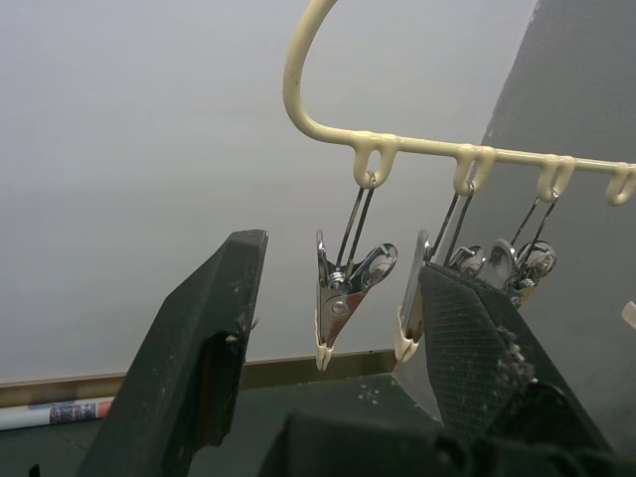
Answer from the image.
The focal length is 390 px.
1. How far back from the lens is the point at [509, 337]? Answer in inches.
I'd say 2.7 inches.
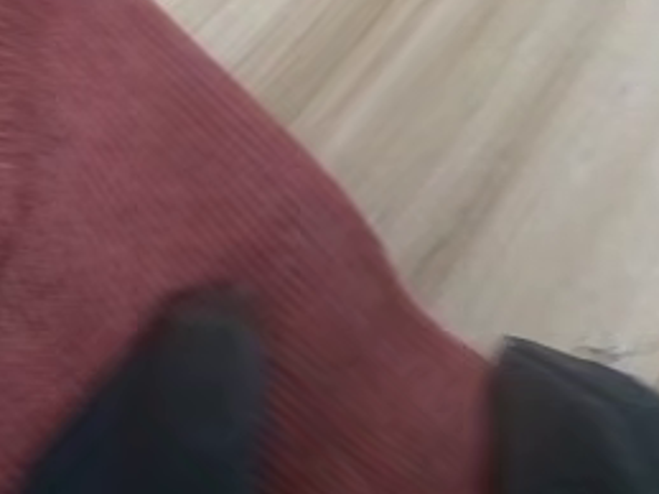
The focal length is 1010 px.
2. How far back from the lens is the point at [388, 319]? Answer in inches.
I'd say 4.1 inches.
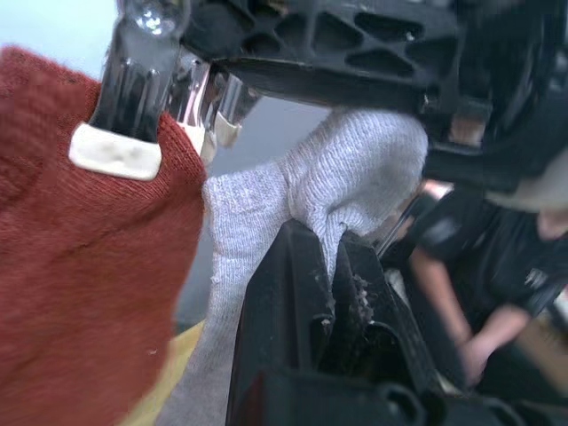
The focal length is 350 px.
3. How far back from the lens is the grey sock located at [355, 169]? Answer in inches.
I'd say 3.4 inches.
